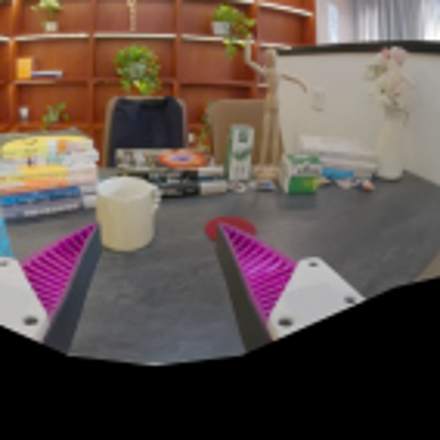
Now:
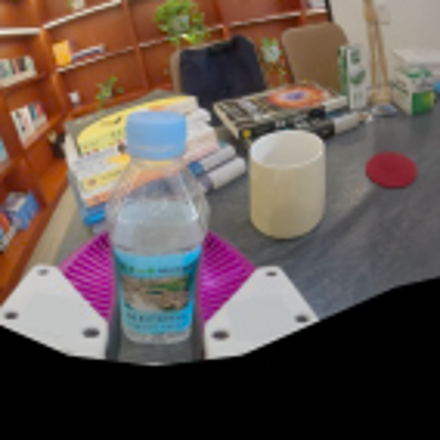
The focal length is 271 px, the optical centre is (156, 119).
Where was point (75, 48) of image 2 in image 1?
[37, 66]
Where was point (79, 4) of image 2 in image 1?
[51, 27]
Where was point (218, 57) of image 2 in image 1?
[149, 111]
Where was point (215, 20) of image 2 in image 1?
[169, 74]
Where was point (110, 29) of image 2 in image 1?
[72, 58]
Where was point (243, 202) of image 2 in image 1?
[99, 221]
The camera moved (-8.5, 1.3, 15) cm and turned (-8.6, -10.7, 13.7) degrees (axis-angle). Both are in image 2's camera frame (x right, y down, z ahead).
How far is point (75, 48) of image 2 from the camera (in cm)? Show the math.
In image 1: (37, 66)
Lens distortion: too large to triangulate
Depth ≈ 248.3 cm
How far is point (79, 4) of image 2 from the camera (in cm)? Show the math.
In image 1: (51, 27)
Lens distortion: too large to triangulate
Depth ≈ 225.1 cm
